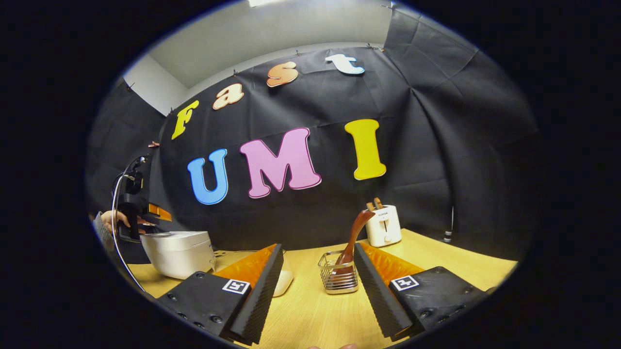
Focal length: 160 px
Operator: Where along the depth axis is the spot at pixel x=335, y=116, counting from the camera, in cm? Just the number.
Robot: 67.1
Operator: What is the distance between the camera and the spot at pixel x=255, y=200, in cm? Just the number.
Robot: 69.6
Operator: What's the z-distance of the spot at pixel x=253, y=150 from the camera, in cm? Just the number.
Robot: 69.8
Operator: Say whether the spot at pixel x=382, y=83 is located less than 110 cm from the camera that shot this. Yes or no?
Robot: Yes
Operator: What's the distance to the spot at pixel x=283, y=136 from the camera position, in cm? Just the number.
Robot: 69.2
